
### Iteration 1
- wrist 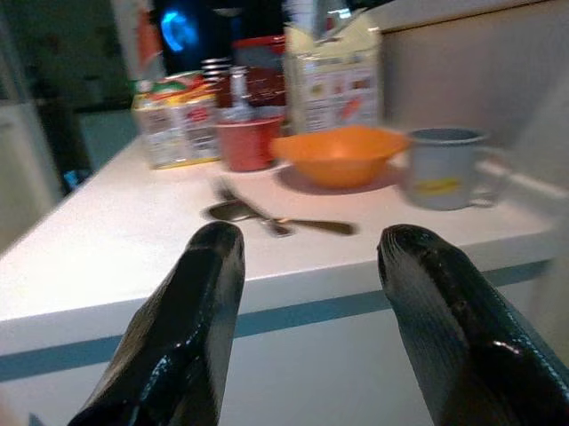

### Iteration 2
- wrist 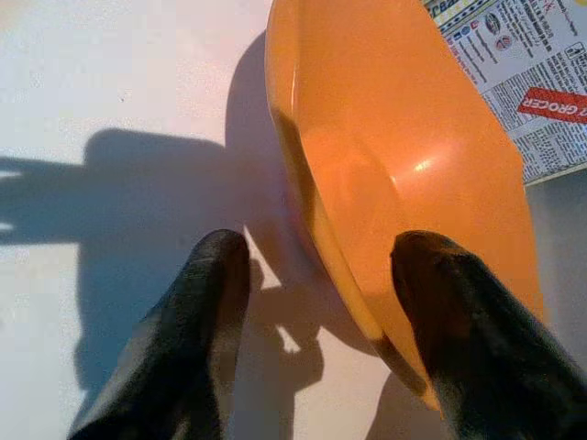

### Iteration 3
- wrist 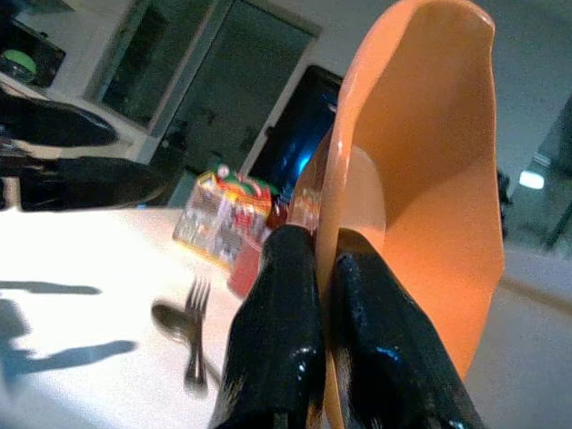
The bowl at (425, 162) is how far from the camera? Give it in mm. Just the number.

175

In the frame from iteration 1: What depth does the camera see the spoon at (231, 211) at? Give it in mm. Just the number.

434

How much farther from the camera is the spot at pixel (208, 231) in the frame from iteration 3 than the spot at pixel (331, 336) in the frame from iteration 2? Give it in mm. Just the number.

495

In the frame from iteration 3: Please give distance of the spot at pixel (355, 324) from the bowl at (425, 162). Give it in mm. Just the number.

132

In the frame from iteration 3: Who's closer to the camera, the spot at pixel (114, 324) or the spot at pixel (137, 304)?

spot at pixel (114, 324)

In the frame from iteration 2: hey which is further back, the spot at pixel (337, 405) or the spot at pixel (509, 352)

spot at pixel (337, 405)

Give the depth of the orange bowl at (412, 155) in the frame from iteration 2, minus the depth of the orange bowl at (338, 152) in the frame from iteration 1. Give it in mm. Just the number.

-361

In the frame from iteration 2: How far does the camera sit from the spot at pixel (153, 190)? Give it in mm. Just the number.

116

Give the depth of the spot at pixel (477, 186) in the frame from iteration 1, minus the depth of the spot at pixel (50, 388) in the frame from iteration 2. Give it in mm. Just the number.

310

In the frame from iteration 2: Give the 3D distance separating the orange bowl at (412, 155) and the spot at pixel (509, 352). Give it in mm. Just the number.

159

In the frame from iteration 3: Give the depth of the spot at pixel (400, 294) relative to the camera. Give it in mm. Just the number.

66

